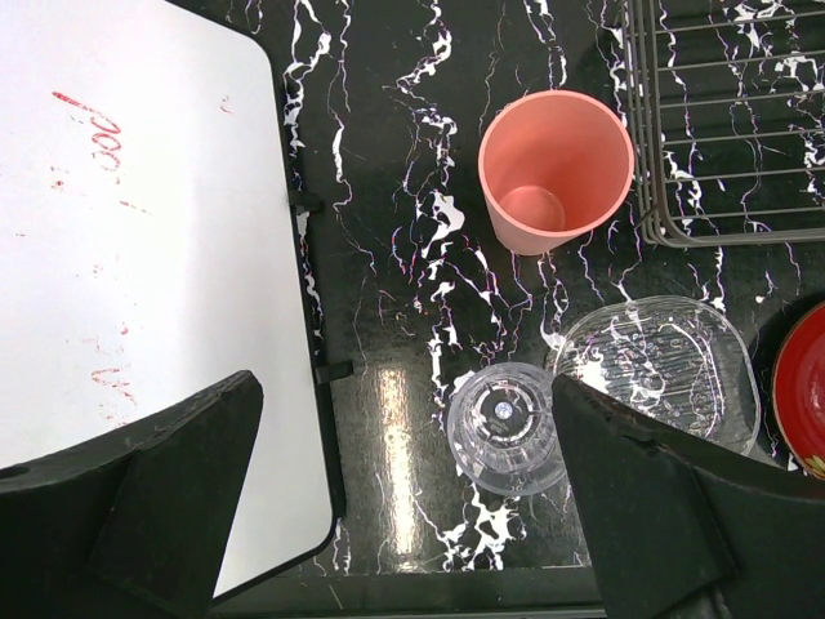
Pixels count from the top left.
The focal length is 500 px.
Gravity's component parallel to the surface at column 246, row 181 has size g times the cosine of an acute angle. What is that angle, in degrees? 32
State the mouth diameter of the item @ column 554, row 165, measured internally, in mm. 81
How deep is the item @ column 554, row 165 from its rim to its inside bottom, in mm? 126
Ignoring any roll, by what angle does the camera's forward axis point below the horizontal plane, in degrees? 82
